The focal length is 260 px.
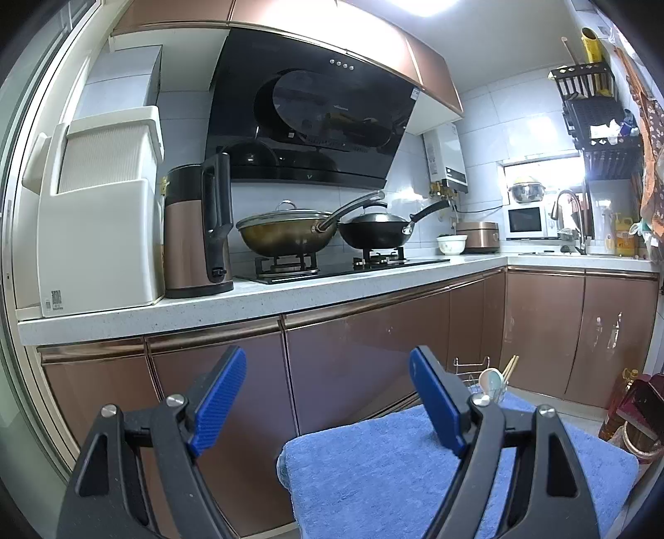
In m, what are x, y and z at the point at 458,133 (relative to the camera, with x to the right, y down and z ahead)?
(1.050, -1.180, 1.617)

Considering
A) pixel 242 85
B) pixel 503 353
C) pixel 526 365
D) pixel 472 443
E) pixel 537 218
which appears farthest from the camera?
pixel 537 218

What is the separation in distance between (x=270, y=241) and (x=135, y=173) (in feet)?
1.386

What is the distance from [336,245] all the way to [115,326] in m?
0.997

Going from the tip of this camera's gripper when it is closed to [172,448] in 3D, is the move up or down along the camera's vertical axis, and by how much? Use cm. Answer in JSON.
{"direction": "down", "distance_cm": 1.7}

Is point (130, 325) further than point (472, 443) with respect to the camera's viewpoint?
Yes

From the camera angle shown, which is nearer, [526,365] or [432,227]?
[526,365]

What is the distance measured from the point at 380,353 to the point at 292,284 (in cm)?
27.8

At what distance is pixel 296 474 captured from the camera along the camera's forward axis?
37.4 centimetres

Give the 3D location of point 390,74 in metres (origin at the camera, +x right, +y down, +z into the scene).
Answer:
(0.265, -0.870, 0.801)

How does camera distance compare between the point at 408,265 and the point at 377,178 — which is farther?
the point at 377,178

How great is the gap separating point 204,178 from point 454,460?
71.4 centimetres

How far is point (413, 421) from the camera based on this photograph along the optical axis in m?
0.504

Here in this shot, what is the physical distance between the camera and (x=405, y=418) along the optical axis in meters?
0.525

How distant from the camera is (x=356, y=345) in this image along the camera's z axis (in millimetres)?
558

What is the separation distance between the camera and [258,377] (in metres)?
0.443

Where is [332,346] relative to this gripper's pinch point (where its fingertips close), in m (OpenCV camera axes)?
(0.009, 0.108, 0.393)

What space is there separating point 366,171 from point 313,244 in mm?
621

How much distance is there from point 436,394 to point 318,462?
1.481 ft

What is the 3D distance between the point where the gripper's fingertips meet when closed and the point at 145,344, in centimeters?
37.0

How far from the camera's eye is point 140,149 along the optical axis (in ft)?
1.033

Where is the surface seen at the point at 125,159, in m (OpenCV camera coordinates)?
(-0.357, -0.210, 0.302)

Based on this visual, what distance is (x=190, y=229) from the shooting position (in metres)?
0.409

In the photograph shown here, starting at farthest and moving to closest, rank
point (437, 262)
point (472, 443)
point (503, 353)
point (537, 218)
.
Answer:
1. point (537, 218)
2. point (503, 353)
3. point (437, 262)
4. point (472, 443)

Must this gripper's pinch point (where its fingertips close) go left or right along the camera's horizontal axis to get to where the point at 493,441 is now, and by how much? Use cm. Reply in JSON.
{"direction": "right", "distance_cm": 5.1}

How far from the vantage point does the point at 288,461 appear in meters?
0.412

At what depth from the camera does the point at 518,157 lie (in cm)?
126.7
